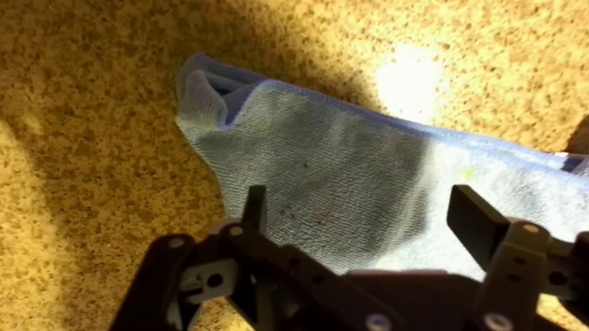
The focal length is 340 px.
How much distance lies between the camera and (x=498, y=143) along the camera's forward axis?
0.21 m

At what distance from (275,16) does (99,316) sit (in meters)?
0.26

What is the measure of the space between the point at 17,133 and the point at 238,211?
169 mm

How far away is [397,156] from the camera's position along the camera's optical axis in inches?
7.66

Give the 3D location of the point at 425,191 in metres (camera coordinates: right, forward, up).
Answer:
(0.076, 0.200, -0.015)

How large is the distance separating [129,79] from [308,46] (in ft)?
0.41

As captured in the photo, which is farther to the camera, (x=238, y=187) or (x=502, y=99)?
(x=502, y=99)

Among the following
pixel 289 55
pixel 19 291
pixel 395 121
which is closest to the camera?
pixel 395 121

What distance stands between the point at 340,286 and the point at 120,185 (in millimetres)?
213

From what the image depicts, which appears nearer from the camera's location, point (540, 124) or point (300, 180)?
point (300, 180)

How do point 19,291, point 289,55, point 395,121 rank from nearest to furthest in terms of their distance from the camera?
point 395,121
point 289,55
point 19,291

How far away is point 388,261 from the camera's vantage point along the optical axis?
21.1 cm

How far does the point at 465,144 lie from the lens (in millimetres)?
200

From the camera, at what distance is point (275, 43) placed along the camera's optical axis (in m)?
0.23

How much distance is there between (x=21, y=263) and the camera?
0.837 ft

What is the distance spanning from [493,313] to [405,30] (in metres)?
0.20

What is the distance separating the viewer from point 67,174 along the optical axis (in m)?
0.24

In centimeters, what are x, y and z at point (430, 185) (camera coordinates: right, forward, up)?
(8.0, 20.1, -1.2)

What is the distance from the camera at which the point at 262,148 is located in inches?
8.37

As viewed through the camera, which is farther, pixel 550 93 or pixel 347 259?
pixel 550 93

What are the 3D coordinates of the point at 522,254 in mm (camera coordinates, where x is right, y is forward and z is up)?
(64, 95, -25)

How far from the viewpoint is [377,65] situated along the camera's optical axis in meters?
0.23

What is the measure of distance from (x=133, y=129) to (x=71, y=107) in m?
0.04
